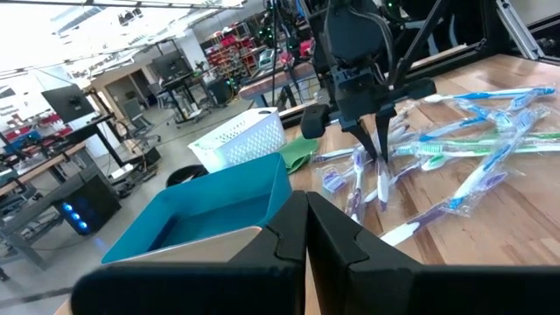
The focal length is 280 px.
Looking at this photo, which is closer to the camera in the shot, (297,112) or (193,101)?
(297,112)

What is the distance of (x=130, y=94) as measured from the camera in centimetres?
504.3

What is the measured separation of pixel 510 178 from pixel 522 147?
0.169ft

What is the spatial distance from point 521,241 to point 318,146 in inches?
15.31

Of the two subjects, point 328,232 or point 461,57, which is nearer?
point 328,232

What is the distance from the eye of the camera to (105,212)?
3.463 meters

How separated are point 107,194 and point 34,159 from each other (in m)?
0.903

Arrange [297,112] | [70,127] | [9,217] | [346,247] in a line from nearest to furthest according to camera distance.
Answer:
[346,247] → [297,112] → [9,217] → [70,127]

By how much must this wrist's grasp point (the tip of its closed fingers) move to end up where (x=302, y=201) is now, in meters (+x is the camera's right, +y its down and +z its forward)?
(-0.003, -0.005, -0.015)

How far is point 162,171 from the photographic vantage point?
13.962 ft

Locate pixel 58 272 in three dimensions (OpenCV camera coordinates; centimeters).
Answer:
(-219.7, 110.1, 274.8)

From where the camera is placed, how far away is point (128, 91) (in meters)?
5.013

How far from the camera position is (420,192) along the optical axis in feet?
1.158

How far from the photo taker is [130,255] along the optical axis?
17.00 inches

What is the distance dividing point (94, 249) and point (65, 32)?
12.189 ft

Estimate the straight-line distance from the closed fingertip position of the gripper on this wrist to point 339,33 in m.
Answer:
0.258

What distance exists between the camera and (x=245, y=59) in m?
5.048

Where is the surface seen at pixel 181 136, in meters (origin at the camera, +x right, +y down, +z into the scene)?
(-1.811, -0.438, 5.099)

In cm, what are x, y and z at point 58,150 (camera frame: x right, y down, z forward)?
(-272.5, -12.5, 340.9)

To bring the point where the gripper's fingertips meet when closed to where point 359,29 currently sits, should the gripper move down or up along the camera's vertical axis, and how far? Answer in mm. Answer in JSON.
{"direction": "up", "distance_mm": 160}

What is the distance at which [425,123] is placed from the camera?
1.633 feet

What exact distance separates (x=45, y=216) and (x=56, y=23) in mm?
3033

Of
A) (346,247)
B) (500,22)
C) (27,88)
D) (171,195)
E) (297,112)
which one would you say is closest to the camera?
(346,247)

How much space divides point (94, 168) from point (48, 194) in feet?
1.853

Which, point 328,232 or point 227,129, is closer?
point 328,232

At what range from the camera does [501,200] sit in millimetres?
293

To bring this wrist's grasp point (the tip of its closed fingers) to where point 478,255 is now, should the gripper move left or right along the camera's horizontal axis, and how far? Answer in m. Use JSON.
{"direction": "right", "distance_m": 0.168}
